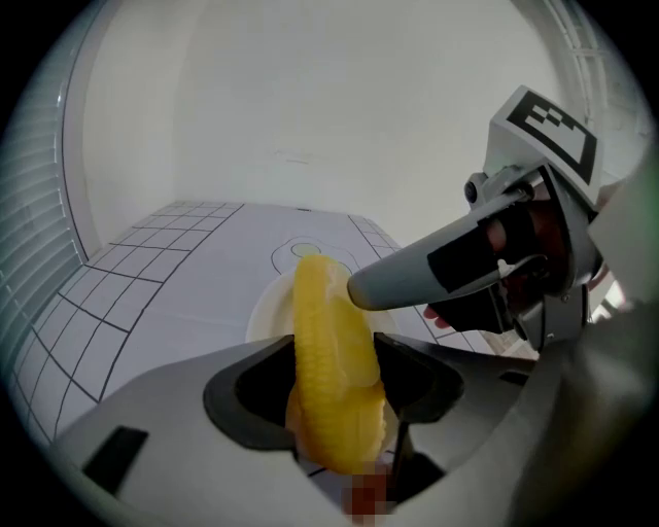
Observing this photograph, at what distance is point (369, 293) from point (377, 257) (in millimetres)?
197

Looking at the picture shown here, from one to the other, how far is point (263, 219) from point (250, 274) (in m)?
0.176

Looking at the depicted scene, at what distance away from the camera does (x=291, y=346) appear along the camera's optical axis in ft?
0.272

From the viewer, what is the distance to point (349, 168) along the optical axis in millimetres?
372

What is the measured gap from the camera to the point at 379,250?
0.290 m

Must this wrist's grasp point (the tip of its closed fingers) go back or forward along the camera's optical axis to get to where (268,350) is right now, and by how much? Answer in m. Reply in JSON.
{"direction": "back", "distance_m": 0.043}

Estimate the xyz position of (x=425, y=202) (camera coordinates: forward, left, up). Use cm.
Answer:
(45.3, -31.8, 20.1)

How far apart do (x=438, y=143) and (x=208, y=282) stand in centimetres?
63.6

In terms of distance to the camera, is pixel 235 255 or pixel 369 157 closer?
pixel 235 255

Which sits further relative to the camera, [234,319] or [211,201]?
[211,201]

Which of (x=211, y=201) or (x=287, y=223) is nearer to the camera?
(x=287, y=223)

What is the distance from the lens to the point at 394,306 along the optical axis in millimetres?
76

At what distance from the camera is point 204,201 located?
13.51 inches

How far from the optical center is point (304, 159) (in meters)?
0.344

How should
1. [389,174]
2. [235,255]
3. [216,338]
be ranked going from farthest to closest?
[389,174] → [235,255] → [216,338]

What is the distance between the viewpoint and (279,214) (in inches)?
13.51

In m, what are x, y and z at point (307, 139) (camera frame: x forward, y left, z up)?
(0.318, 0.056, 0.300)

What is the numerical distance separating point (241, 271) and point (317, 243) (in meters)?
0.134

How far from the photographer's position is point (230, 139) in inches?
11.05

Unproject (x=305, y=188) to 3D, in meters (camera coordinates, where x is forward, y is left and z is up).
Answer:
(0.386, 0.067, 0.195)

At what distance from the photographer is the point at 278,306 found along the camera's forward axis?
0.424 feet

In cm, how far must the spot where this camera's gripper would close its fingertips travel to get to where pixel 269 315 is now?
5.9

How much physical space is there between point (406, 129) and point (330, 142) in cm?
22.0

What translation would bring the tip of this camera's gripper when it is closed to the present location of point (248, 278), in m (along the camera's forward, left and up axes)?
(0.054, 0.101, 0.035)

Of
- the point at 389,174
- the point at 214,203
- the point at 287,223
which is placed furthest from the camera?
the point at 389,174

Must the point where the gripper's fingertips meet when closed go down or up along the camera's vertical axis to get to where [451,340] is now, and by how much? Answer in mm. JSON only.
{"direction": "down", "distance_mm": 35}

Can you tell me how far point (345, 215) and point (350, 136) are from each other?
211 mm
